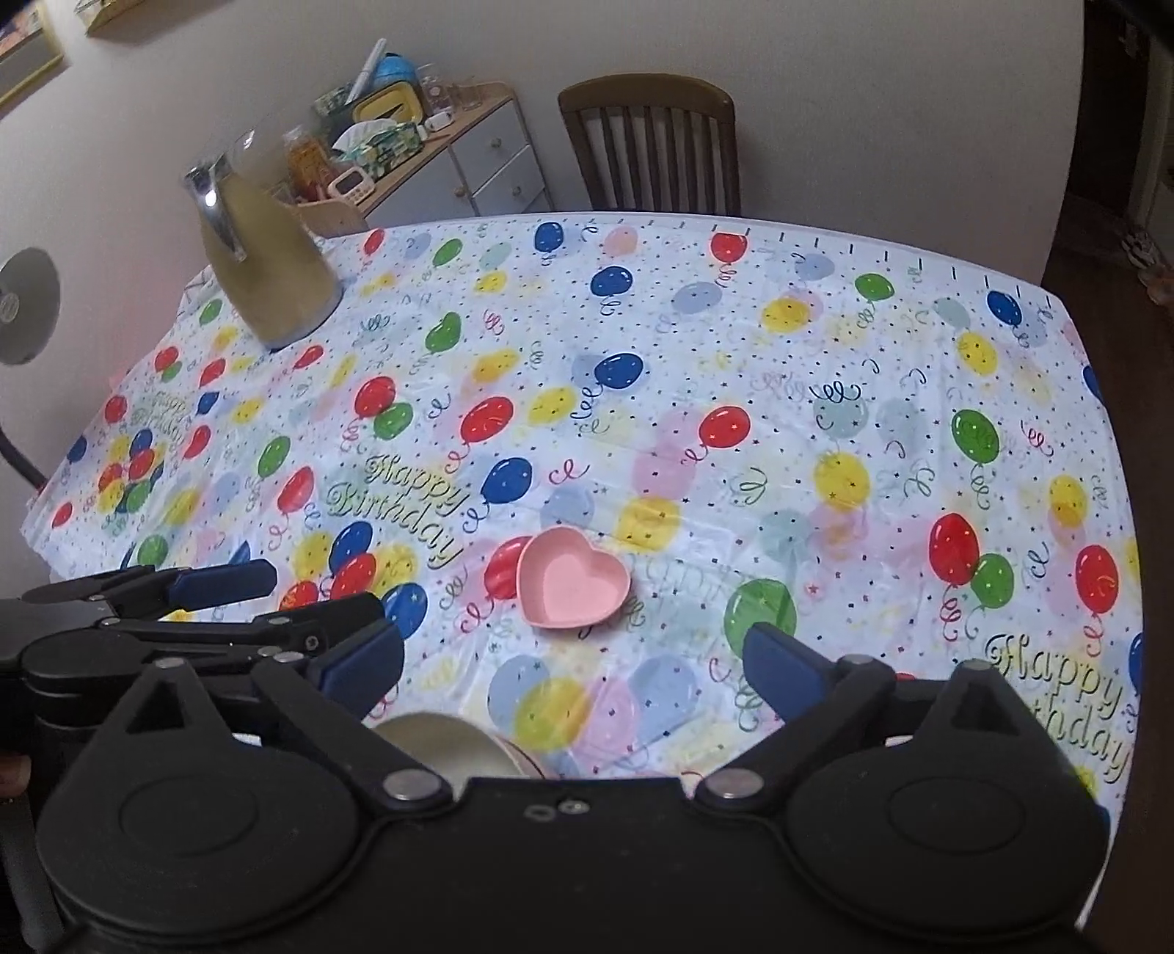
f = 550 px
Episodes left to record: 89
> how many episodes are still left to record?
89 episodes
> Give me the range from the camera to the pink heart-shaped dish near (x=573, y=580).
35.1cm
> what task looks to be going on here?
grippers handling small dishes on a table
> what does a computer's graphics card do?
It renders images and video for output to a display.
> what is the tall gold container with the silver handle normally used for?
It's normally used for holding and pouring drinks.
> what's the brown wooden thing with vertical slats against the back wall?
a chair
